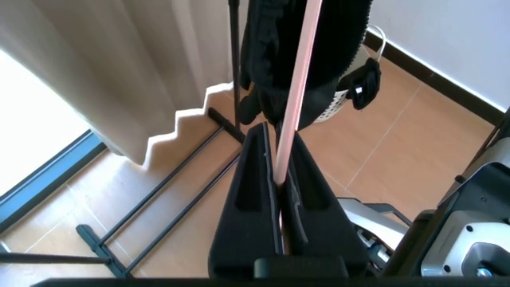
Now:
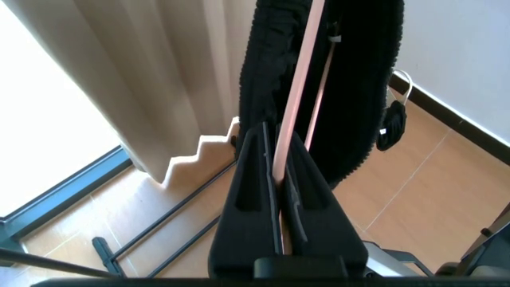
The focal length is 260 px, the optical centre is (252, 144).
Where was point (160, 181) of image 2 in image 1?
[140, 163]
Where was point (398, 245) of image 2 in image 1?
[378, 198]
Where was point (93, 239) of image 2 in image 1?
[77, 227]
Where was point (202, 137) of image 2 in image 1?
[177, 113]
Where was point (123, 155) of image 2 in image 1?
[95, 139]
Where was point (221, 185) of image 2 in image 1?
[203, 159]
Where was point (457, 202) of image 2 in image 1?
[429, 153]
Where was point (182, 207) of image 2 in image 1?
[165, 185]
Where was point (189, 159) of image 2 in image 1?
[167, 136]
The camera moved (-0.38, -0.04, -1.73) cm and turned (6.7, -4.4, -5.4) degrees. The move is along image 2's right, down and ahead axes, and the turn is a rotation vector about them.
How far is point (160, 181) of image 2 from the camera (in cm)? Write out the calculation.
In image 1: (140, 163)
Lens distortion: small
Corrected for the turn = (140, 163) rotated by (-6.7, 4.4, 5.4) degrees = (159, 183)
Parallax in y = 183 - 181 = 2 px, too small to triangulate
Depth ≈ 115.9 cm
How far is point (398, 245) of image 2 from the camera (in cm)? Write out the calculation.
In image 1: (378, 198)
Lens distortion: small
Corrected for the turn = (378, 198) rotated by (-6.7, 4.4, 5.4) degrees = (401, 247)
Parallax in x = 401 - 398 = 3 px, too small to triangulate
Depth ≈ 110.3 cm
